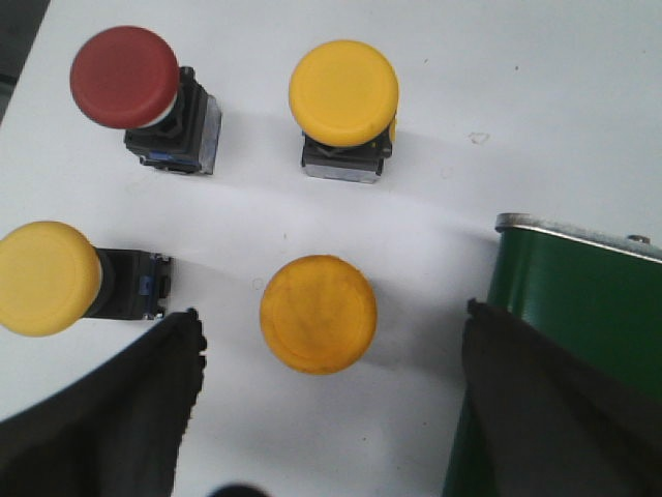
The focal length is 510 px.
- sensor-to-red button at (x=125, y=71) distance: 0.179 m
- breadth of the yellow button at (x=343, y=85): 0.037 m
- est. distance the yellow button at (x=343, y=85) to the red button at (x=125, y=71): 0.076 m
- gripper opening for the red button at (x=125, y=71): 0.037 m
